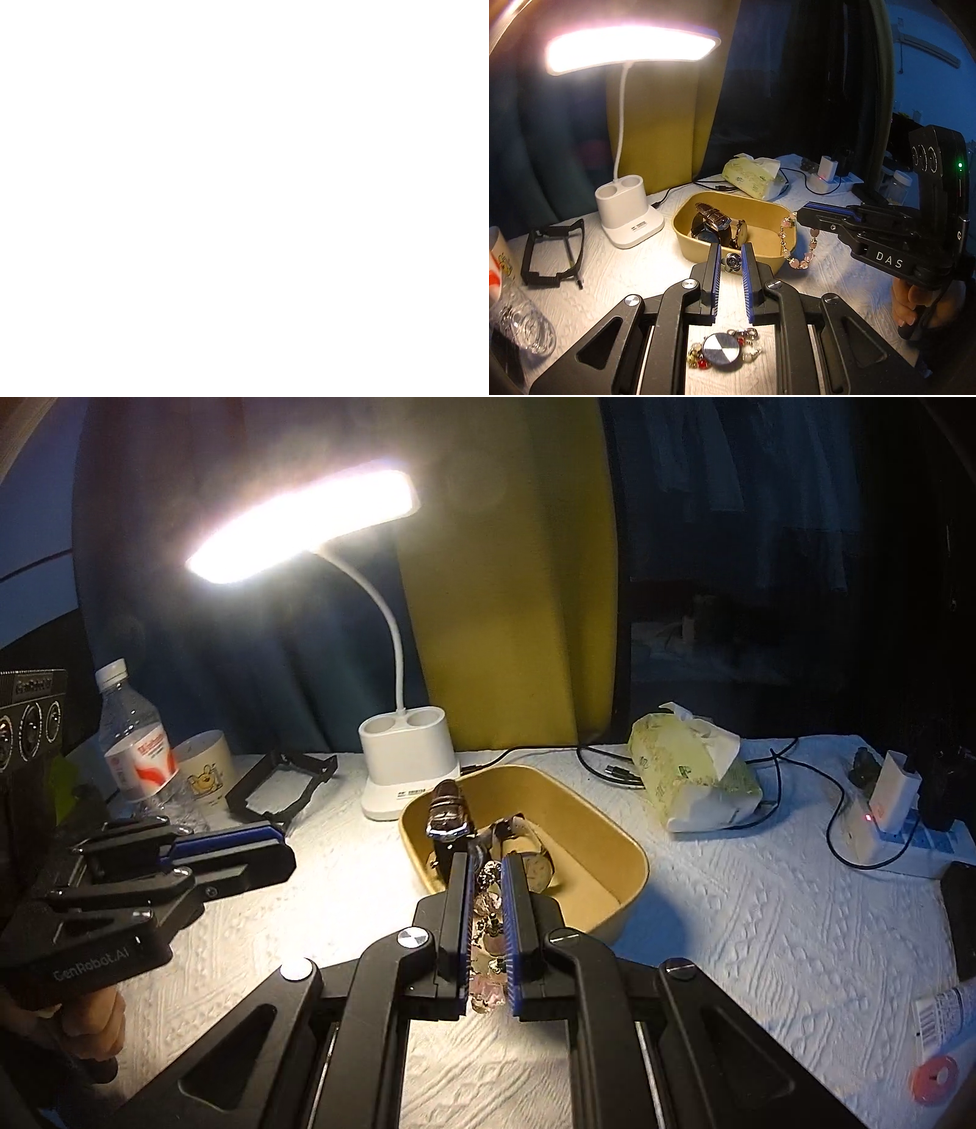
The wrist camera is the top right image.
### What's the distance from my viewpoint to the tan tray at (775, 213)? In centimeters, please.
29.4 cm

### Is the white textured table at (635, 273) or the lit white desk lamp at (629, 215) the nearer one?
the white textured table

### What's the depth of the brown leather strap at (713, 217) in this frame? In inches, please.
8.5 in

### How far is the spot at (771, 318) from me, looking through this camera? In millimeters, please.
62 mm

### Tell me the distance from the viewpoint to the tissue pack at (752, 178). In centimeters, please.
37.3 cm

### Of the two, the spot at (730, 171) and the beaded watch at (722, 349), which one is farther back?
the spot at (730, 171)

